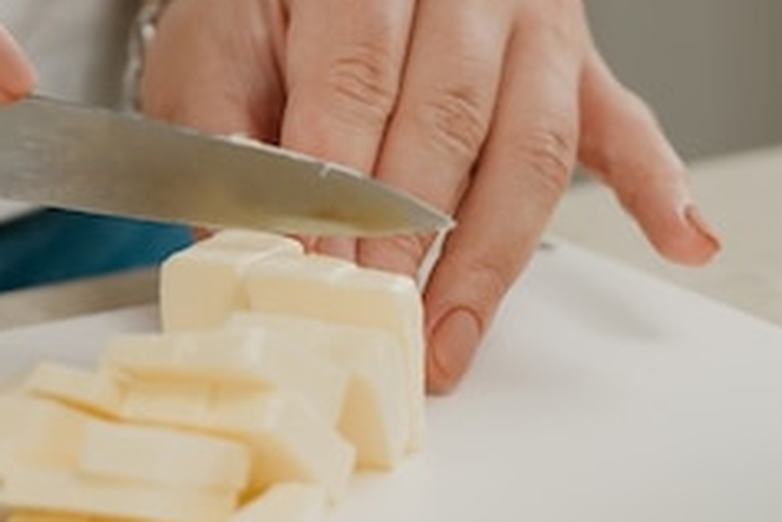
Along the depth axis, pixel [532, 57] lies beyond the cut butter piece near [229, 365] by 5.6 in.
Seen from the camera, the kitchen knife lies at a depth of 36.9 in.
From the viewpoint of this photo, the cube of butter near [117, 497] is 32.4 in away.
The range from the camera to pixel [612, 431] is 35.4 in.
